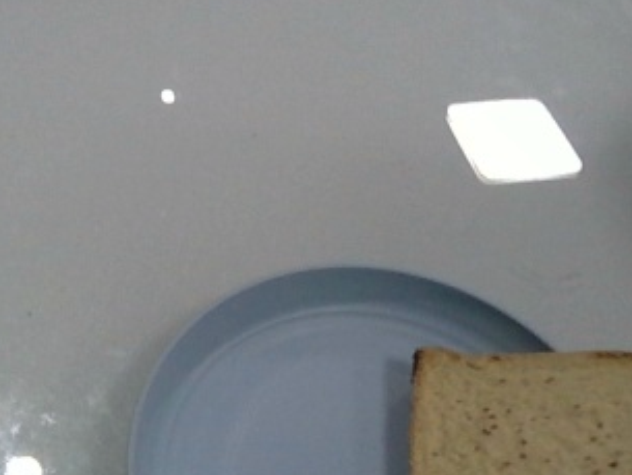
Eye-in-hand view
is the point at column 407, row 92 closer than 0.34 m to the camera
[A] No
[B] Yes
A

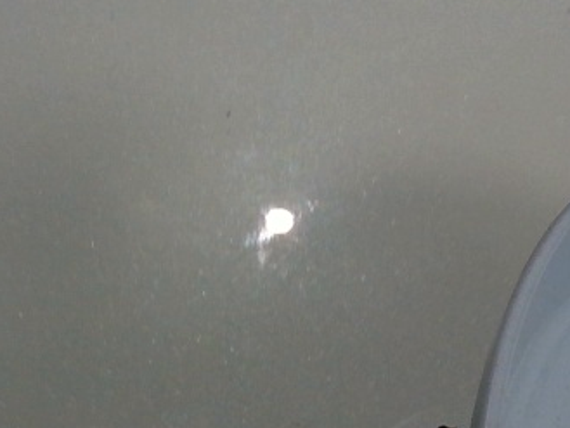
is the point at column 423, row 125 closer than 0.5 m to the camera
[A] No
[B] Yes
B

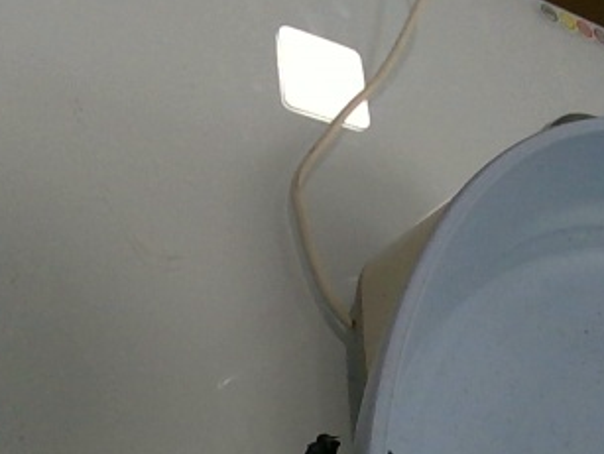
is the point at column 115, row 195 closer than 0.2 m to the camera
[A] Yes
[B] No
B

